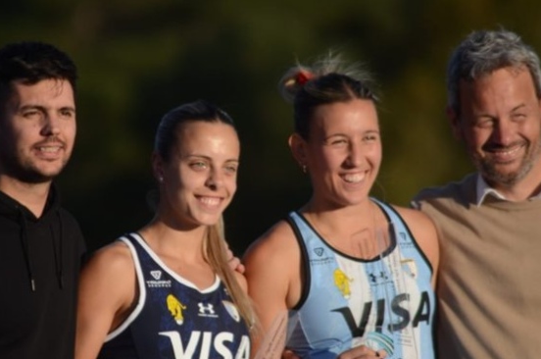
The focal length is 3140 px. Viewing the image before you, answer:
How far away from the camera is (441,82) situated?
167ft

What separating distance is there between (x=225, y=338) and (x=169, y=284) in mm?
248

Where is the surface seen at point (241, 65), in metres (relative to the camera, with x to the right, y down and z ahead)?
(-0.47, -1.86, 51.11)

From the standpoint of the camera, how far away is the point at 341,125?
34.6ft

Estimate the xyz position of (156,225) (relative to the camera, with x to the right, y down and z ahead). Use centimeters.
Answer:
(-37, 15, 1026)

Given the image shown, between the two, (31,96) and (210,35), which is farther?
(210,35)

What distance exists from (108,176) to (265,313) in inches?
1676

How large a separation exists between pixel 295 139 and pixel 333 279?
71 centimetres

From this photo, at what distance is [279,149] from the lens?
50144mm

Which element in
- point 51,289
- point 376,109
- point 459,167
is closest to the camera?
point 51,289

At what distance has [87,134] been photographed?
173ft

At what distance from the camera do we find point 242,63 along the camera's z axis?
51.1 meters

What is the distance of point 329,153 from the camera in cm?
1055

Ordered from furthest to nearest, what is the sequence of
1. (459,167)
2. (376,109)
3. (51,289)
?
(459,167), (376,109), (51,289)

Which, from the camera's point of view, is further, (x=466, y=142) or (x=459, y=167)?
(x=459, y=167)

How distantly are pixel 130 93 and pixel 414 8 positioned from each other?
19.2 ft

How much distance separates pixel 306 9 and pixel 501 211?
45601 millimetres

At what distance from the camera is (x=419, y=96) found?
50604 mm

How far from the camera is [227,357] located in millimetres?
9863

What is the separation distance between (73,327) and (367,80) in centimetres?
196

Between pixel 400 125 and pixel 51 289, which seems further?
pixel 400 125

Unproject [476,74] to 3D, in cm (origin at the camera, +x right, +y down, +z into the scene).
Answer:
(73, -37, 1112)

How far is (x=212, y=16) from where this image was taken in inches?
2179
